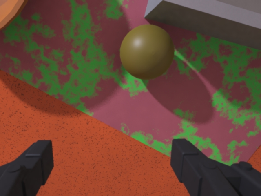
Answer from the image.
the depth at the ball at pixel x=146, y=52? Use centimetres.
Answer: 12.8 centimetres
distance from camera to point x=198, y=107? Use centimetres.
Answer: 18.9 centimetres
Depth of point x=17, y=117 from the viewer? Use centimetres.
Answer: 17.0 centimetres
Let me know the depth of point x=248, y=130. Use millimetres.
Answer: 203 millimetres
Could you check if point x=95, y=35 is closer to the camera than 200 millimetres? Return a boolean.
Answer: true
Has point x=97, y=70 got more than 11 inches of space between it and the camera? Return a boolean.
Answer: false
